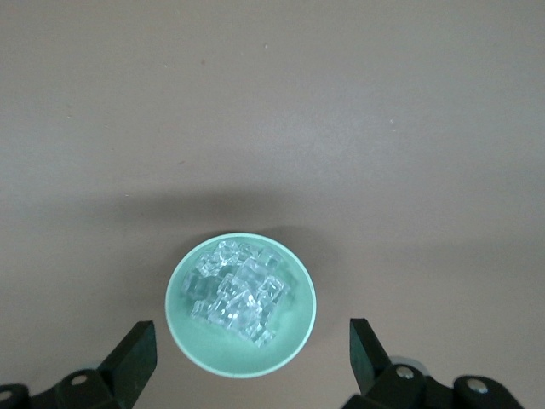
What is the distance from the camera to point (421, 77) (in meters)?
0.328

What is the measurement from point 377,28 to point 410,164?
13.9 centimetres

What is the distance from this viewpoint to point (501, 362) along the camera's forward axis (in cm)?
36.1

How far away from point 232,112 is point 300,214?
122 millimetres

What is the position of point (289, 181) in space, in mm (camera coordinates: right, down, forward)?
(15, -24, 336)

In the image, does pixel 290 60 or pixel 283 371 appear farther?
pixel 283 371

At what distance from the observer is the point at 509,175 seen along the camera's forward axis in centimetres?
34.0

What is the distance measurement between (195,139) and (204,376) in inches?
10.00

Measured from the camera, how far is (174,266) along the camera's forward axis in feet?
1.129

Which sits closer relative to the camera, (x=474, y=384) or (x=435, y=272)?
(x=474, y=384)

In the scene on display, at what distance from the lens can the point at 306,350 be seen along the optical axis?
0.355m

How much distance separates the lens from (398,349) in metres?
0.357

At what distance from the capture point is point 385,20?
1.056ft

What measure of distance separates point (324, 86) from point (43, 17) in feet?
0.920

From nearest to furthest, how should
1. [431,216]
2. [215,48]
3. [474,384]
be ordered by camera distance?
[474,384], [215,48], [431,216]

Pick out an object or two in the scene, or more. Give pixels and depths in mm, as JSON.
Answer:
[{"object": "bowl", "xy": [298, 336], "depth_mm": 307}]

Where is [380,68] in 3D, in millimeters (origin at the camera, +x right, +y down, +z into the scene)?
(105, -137, 327)

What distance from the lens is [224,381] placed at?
35.8cm
